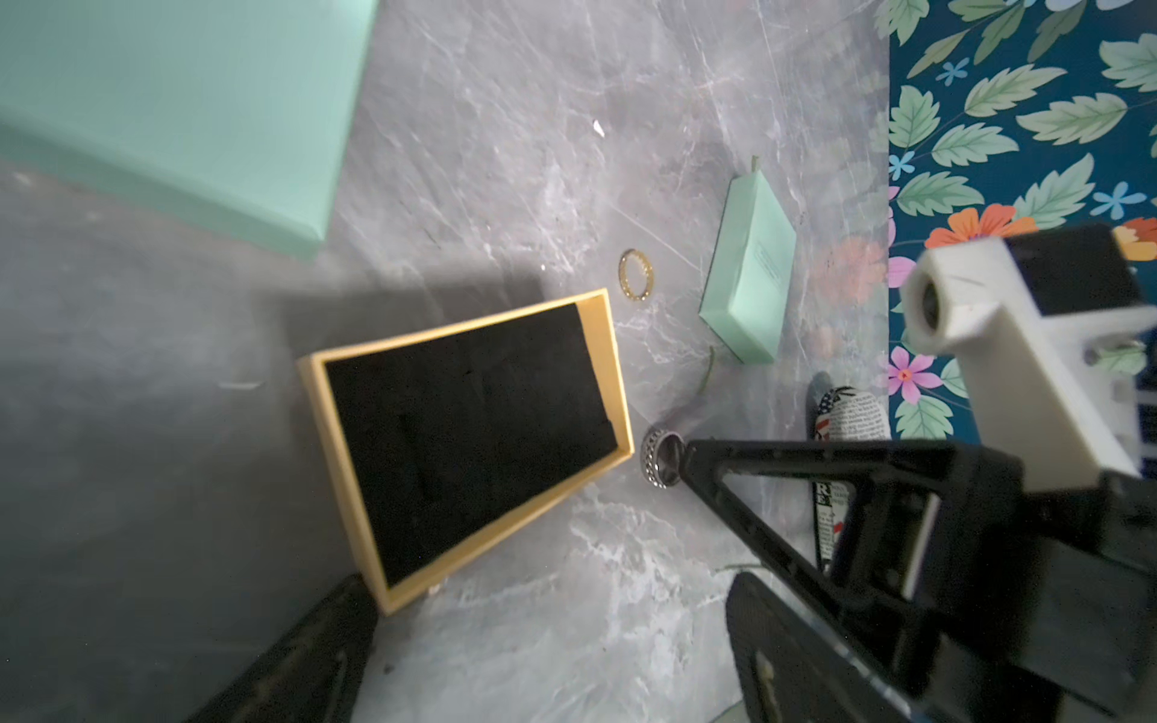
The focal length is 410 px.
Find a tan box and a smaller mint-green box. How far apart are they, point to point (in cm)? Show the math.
Tan box: at (395, 593), depth ≈ 8.5 cm
Smaller mint-green box: at (749, 277), depth ≈ 19.7 cm
Difference across the image ≈ 15.2 cm
Depth difference = 19.7 - 8.5 = 11.2 cm
Straight-line distance = √(difference across the image² + depth difference²) = √(15.2² + 11.2²) = 18.9 cm
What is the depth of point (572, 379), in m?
0.118
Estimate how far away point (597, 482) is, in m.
0.149
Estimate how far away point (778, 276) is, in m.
0.217
